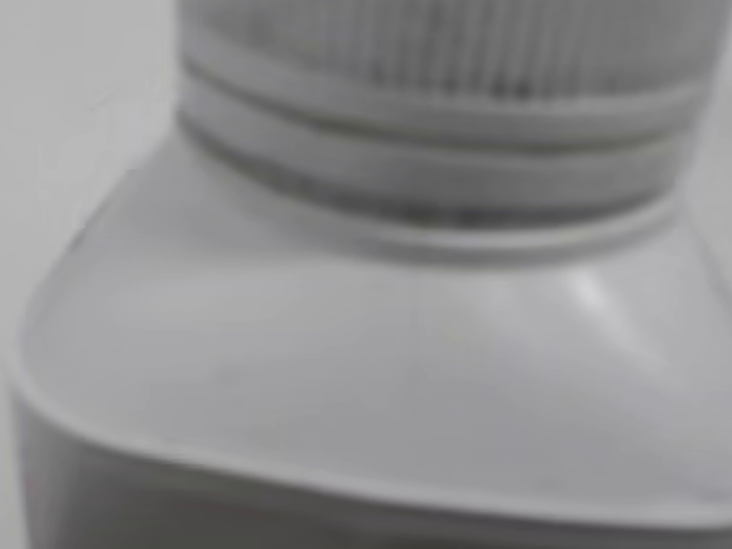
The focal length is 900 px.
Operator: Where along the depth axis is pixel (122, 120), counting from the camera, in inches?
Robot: 13.3 in
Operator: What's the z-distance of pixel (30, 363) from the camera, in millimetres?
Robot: 193 mm
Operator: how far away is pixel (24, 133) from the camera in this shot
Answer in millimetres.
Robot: 318 mm
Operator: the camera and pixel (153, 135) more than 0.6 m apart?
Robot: no
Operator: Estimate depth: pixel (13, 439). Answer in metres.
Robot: 0.182 m
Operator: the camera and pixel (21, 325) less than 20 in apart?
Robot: yes
